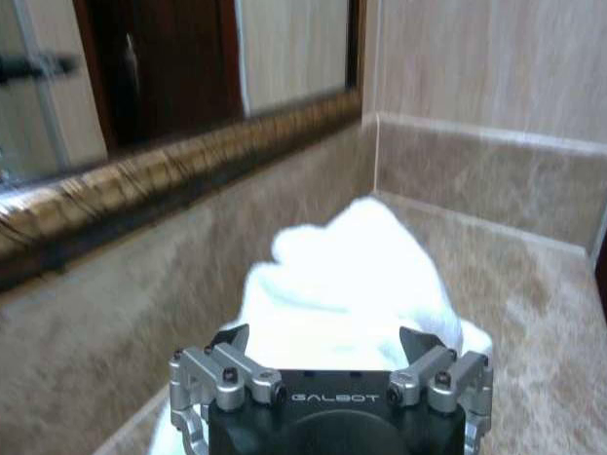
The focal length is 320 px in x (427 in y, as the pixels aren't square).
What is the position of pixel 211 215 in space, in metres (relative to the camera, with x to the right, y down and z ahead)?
(-0.086, -0.009, 0.302)

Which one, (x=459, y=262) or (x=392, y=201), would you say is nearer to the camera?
(x=459, y=262)

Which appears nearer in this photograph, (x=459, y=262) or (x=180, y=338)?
(x=180, y=338)

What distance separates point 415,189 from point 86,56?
3.677 feet

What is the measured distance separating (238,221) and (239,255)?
0.03 meters

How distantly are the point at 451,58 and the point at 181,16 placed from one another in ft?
2.45

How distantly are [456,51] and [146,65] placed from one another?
943 millimetres

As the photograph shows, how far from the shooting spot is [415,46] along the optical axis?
0.55m

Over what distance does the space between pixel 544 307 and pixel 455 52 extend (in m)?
0.32

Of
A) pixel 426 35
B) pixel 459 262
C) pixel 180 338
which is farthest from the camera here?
pixel 426 35

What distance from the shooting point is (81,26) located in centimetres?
105.7

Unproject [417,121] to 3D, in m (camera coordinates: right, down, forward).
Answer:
(0.206, -0.144, 0.569)

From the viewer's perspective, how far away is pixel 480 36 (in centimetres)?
49.3

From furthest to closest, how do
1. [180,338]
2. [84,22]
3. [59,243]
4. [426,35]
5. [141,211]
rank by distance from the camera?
[84,22], [426,35], [180,338], [141,211], [59,243]

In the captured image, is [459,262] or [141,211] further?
[459,262]

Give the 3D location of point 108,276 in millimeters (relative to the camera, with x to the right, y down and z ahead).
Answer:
(-142, 27, 234)

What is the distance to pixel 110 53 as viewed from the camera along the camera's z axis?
3.605ft

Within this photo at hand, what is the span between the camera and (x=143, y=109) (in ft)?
3.54

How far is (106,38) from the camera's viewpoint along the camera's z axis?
1.09 meters

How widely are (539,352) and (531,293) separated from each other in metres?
0.09

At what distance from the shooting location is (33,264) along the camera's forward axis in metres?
0.20

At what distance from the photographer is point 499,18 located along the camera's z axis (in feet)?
1.56

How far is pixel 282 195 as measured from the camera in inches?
15.10
